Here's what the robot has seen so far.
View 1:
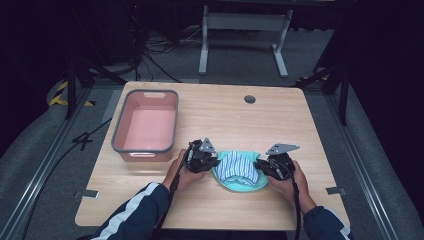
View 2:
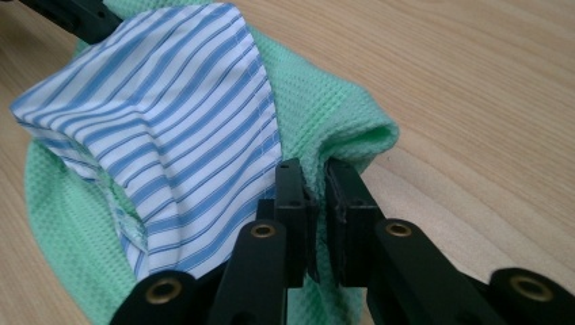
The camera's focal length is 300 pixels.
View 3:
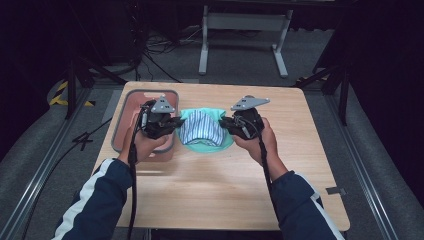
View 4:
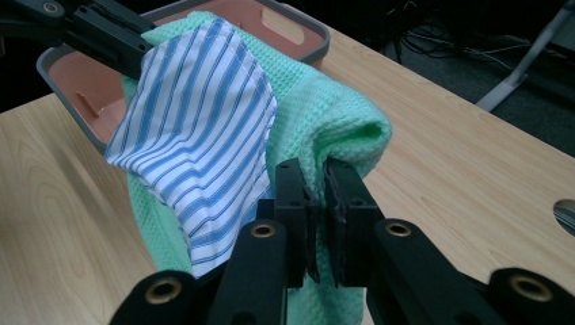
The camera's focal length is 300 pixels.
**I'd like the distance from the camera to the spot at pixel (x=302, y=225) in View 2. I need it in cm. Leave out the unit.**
7.4

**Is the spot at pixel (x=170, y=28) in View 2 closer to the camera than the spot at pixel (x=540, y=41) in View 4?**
Yep.

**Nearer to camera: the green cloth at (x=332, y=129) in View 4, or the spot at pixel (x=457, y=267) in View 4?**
green cloth at (x=332, y=129) in View 4

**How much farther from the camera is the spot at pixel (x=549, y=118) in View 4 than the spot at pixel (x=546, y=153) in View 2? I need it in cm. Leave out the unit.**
120.4

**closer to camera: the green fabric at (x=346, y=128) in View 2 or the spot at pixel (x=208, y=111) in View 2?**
green fabric at (x=346, y=128) in View 2

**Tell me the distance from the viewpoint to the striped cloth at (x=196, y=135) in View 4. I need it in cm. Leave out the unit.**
12.3

